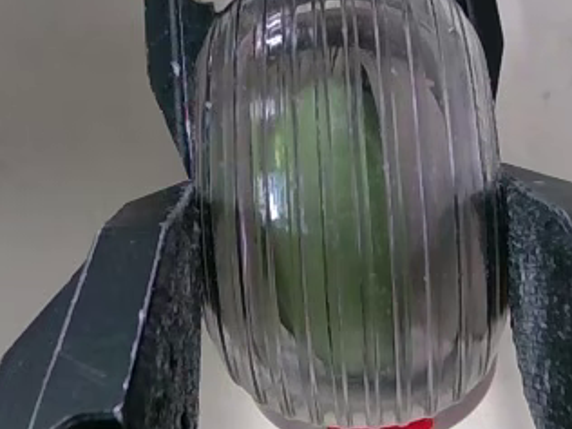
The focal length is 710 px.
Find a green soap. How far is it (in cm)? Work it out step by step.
Pixel: (321, 185)
Edges: (312, 86), (340, 374)
Apparent size = sqrt((340 - 312)^2 + (374 - 86)^2) = 289 px
Actual size: about 3.5 cm
Depth = focal length * actual size / apparent size = 710 * 3.5 / 289 = 8.6 cm
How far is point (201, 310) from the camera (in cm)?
9.1
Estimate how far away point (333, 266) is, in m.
0.084
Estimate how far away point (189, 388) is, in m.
0.080
